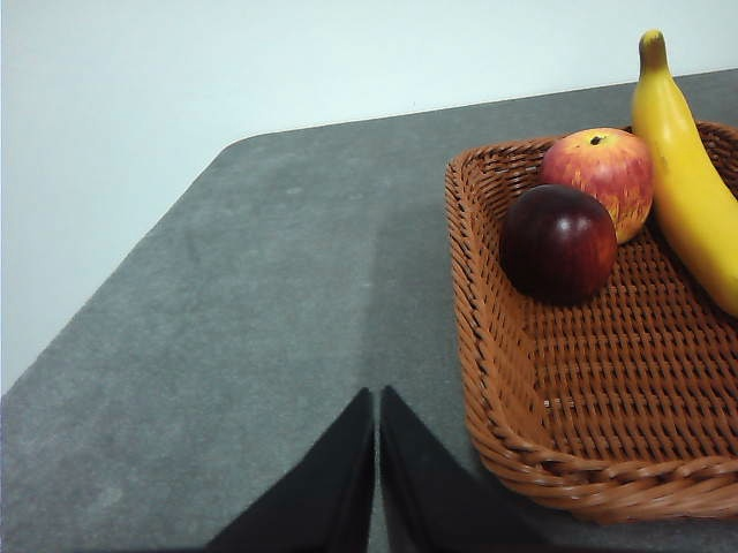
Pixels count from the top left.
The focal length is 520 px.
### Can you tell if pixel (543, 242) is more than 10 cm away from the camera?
yes

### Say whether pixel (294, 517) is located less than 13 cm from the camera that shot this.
yes

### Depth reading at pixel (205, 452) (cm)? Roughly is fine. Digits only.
27

